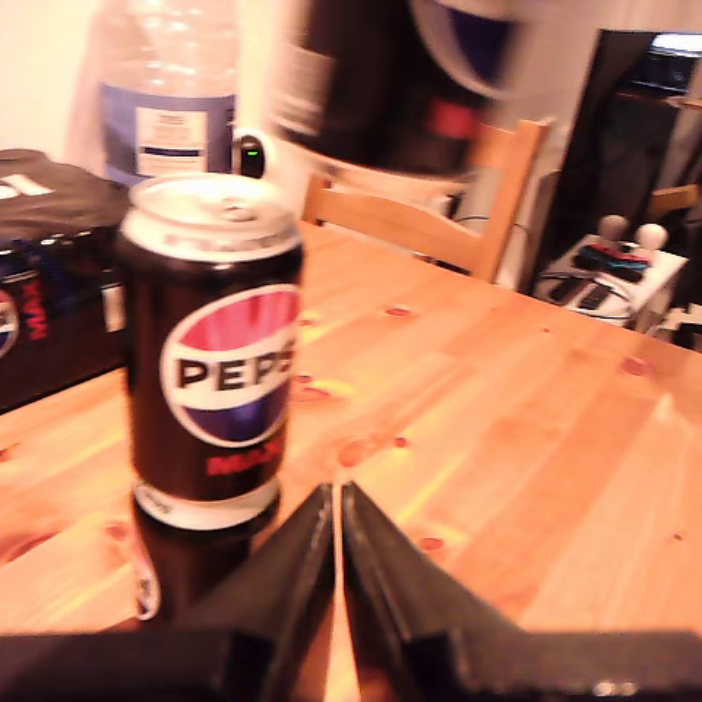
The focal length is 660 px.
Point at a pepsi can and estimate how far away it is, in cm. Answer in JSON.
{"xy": [208, 247], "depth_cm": 20.2}
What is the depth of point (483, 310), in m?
0.722
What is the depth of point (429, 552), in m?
0.403
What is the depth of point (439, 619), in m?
0.081
